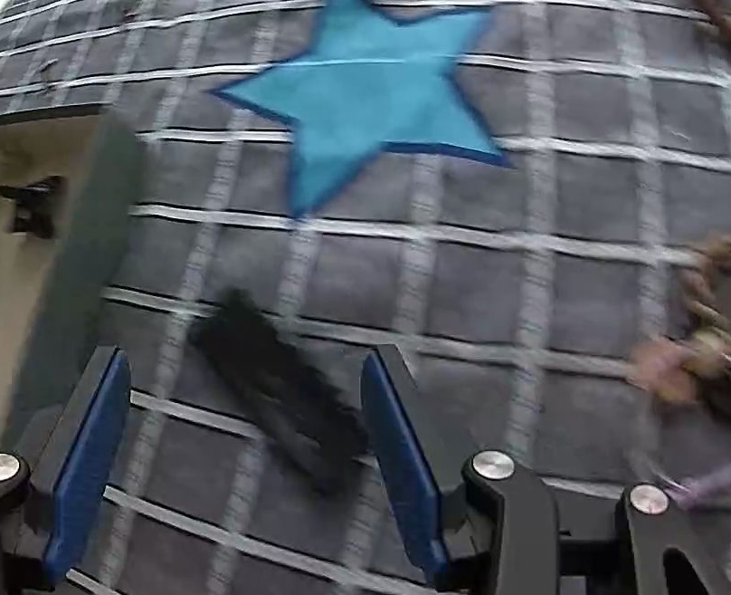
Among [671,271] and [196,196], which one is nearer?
[671,271]

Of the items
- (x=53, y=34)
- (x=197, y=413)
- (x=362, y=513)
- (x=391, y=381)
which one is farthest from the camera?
(x=53, y=34)

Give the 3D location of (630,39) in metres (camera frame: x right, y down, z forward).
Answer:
(0.120, -0.103, 0.203)

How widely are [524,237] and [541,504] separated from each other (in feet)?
0.410

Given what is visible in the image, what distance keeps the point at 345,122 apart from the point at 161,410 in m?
0.135

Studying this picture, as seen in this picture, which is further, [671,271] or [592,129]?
[592,129]

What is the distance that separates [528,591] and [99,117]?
0.235m

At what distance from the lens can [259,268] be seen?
8.11 inches

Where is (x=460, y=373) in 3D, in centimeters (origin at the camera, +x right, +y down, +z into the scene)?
(3.1, 2.5, 17.9)

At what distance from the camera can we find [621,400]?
0.540ft

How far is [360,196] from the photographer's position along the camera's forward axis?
20.7 centimetres

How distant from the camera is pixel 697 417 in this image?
0.156 m

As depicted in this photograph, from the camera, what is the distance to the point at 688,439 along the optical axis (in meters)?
0.155

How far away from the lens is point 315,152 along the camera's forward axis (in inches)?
8.57

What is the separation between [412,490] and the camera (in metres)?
0.087

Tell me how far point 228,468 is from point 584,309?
13.1cm

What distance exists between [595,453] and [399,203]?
0.112 meters

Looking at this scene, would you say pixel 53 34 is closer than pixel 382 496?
No

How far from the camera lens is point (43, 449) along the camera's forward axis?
0.262 ft

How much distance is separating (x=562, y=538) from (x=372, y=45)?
214 mm

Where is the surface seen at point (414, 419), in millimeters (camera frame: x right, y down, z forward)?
(9, 22, 98)

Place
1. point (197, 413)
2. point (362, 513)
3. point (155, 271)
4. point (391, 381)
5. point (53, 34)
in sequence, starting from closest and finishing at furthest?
point (391, 381) → point (362, 513) → point (197, 413) → point (155, 271) → point (53, 34)

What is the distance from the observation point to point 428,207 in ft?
0.654
